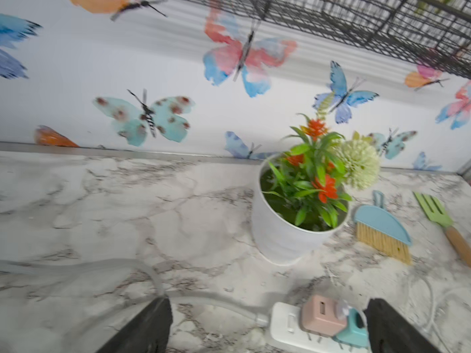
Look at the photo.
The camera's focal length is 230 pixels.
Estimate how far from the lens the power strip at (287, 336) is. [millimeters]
Close to 267 mm.

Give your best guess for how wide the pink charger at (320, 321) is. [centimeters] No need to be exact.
Something like 5 cm.

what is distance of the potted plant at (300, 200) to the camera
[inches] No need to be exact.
It's about 10 in away.

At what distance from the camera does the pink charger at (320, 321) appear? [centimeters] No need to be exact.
About 25 cm from the camera.

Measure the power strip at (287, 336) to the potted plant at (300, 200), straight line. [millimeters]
Estimated: 154 mm.

